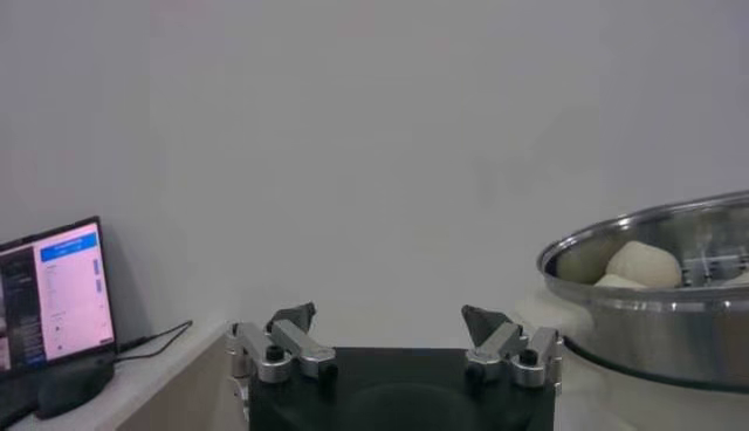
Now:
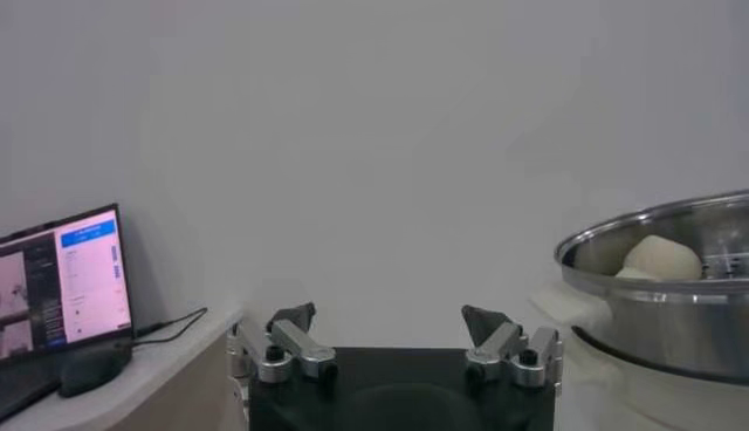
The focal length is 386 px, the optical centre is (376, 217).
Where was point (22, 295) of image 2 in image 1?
[1, 312]
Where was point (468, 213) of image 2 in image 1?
[454, 220]
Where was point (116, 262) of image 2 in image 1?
[98, 276]
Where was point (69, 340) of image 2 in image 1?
[49, 357]
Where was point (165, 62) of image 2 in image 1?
[147, 72]
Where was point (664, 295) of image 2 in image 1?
[643, 304]
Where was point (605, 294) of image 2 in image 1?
[587, 303]
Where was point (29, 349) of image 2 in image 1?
[7, 368]
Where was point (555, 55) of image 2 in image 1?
[536, 63]
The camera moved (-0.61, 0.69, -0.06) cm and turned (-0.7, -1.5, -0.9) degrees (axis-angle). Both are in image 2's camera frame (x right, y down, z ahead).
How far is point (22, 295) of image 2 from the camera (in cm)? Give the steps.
Match in image 1: (1, 312)
Lens distortion: small
Without the rotation = (1, 312) rotated by (0.7, 1.5, 0.9) degrees = (20, 299)
Disparity in y = 299 − 295 = 4 px, too small to triangulate
Depth ≈ 73.4 cm
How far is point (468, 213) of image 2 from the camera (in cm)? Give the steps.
Match in image 1: (454, 220)
Lens distortion: small
Without the rotation = (454, 220) rotated by (0.7, 1.5, 0.9) degrees = (465, 217)
Disparity in y = 217 − 213 = 4 px, too small to triangulate
Depth ≈ 68.4 cm
